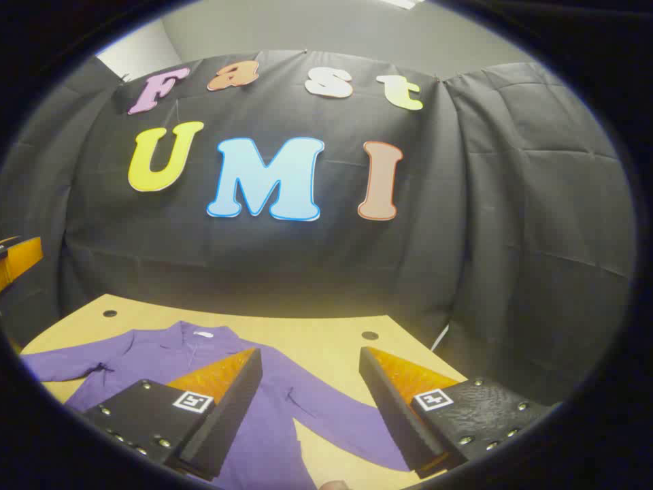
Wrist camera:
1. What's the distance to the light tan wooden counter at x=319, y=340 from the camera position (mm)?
~559 mm
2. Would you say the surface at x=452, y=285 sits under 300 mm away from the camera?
no
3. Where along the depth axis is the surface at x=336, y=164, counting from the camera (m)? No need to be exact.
~0.66 m
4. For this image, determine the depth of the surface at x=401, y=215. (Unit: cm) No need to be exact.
~72 cm
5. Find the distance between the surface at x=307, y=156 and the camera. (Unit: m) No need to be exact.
~0.63 m
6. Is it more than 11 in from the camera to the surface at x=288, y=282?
yes
